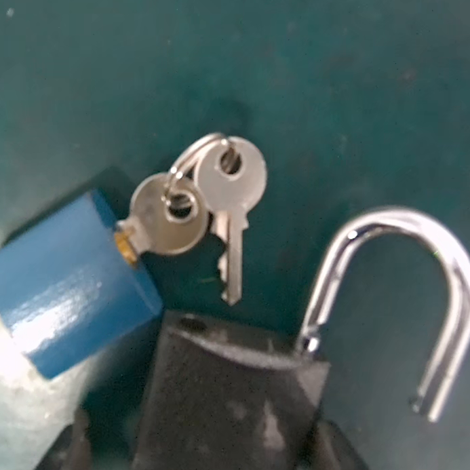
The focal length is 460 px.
> If the image were mirrored left-to-right, which side would the blue padlock @ (66, 283) be on relative to the key @ (166, 224), left or right?
right
> A pointer held at the blue padlock @ (66, 283) should indicate the key @ (166, 224). Which way in the image does it aim horizontally, right or left?
right
> Suppose a fan blew on the silver shackle @ (392, 218) from the side that faces the centre of the picture. Which way would it get pushed, right or left?
right
